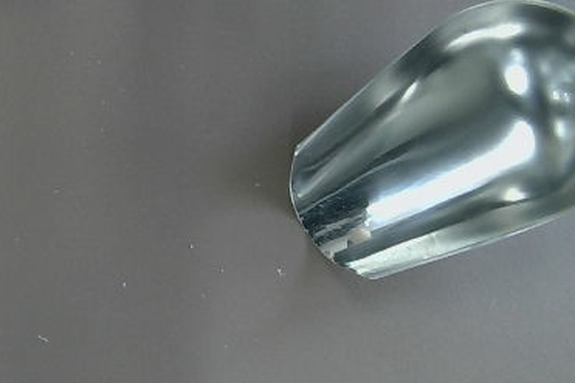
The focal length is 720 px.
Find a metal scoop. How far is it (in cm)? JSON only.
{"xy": [496, 124], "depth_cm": 31.8}
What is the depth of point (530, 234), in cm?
34.1
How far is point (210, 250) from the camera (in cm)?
34.7
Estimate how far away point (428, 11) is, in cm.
35.1
